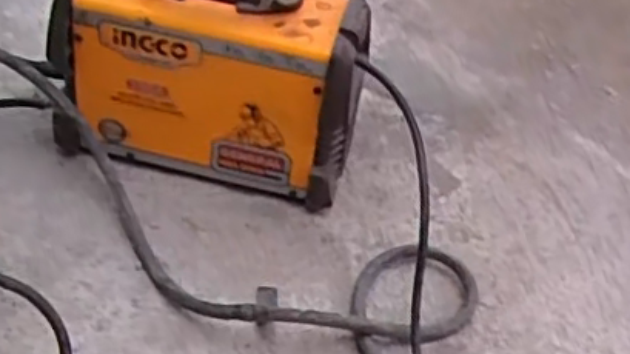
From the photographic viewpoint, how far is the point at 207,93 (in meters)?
0.85

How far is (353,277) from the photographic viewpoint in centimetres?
84.5

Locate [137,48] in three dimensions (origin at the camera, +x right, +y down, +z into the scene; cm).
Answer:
(-16.4, -11.9, 82.7)

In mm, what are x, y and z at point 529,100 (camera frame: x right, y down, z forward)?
(264, -94, 1123)

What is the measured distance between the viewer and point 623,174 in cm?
102.6

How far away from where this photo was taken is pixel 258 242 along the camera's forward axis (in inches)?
33.99

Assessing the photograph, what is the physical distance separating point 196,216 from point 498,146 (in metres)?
0.37

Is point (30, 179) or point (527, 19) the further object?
point (527, 19)

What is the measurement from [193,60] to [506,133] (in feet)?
1.35

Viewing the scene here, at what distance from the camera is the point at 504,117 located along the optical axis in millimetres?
1092

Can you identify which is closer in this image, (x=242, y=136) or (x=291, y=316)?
(x=291, y=316)

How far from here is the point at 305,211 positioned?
89.8 centimetres

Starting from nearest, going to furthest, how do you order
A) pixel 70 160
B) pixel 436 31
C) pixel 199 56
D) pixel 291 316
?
pixel 291 316, pixel 199 56, pixel 70 160, pixel 436 31

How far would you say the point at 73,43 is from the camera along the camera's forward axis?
2.765 feet

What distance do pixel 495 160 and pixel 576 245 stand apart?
0.14m

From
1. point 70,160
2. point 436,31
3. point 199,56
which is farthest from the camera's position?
point 436,31

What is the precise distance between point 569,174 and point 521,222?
0.397 ft

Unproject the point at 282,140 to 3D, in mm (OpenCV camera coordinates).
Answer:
(-31, -35, 859)

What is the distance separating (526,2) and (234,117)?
0.63m

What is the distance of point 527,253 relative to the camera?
903mm

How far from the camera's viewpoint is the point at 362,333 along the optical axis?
2.525ft

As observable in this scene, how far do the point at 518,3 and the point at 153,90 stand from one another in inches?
25.88

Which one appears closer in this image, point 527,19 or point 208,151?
point 208,151
